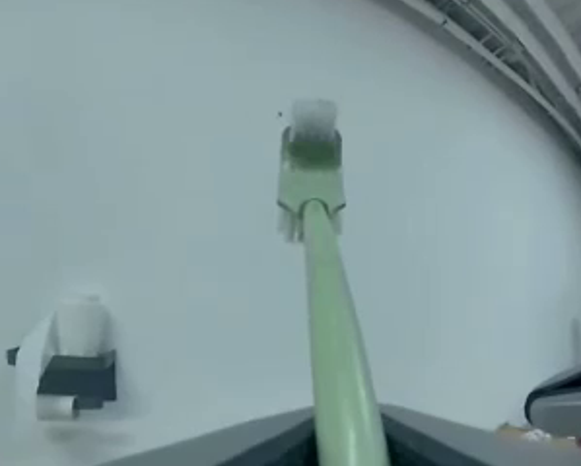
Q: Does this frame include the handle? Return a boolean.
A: True
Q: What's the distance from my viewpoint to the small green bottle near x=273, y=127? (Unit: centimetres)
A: Not visible.
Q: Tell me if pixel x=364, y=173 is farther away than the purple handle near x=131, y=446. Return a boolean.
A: Not visible.
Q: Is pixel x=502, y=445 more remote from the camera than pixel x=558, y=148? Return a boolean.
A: False
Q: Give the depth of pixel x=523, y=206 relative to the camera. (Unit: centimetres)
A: 120.7
